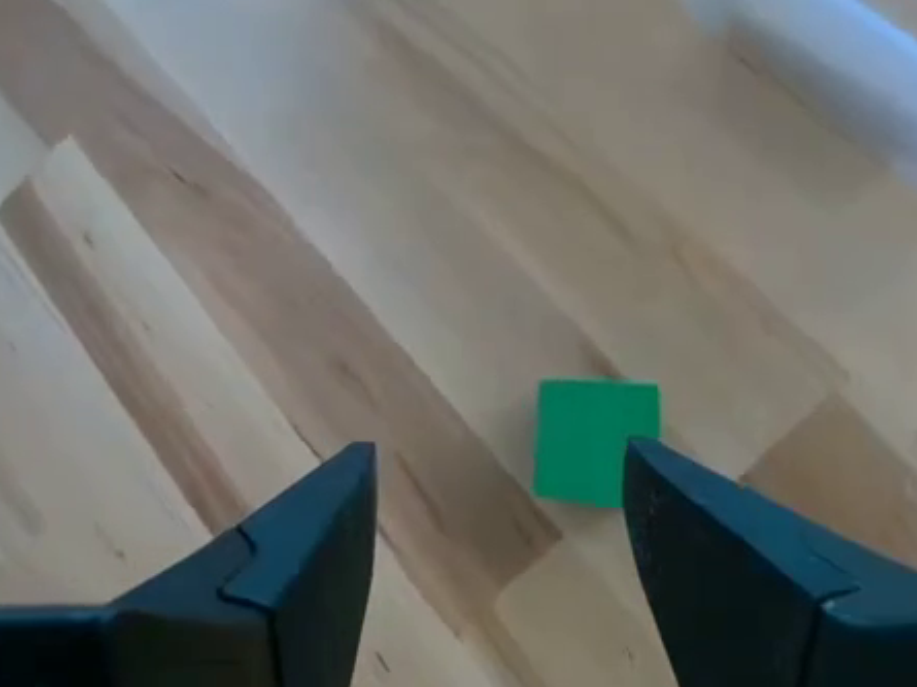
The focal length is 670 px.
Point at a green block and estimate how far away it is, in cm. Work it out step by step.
Position in the image: (598, 411)
Opposite edges: (594, 504), (601, 380)
Size in the image = sqrt((601 - 594)^2 + (504 - 380)^2) = 124 px
Physical size ≈ 3.1 cm
Depth = focal length * physical size / size in the image = 670 * 3.1 / 124 = 16.8 cm
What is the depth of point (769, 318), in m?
0.188
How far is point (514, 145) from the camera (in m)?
0.214
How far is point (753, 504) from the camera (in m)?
0.081
